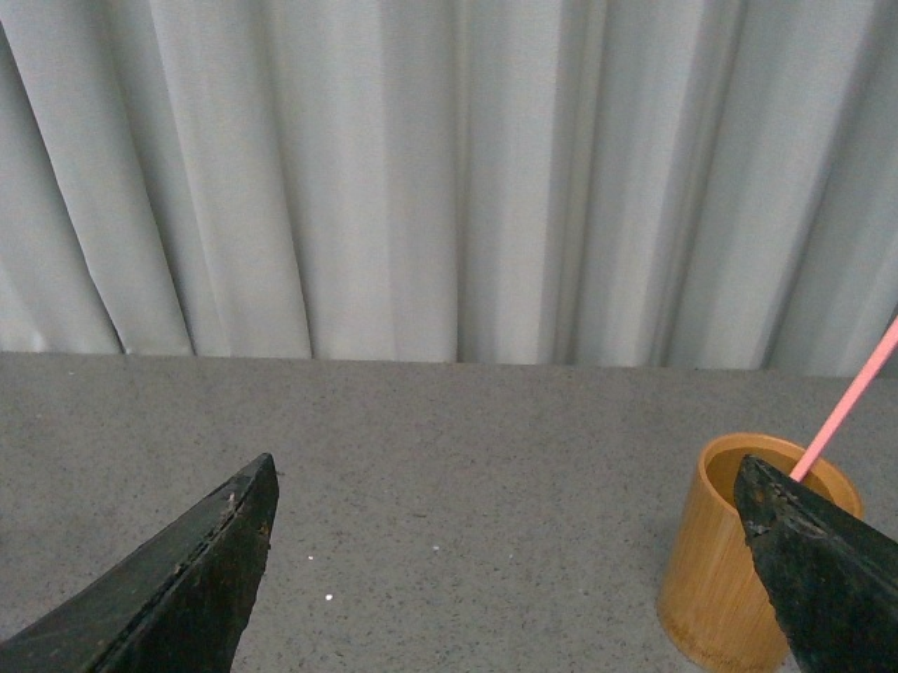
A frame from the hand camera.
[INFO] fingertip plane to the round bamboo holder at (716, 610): 125 mm
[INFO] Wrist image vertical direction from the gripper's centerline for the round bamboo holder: down
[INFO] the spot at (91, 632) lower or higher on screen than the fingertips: lower
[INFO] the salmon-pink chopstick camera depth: 307 mm
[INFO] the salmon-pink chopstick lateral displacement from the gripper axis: right 195 mm
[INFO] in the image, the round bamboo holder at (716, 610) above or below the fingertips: below
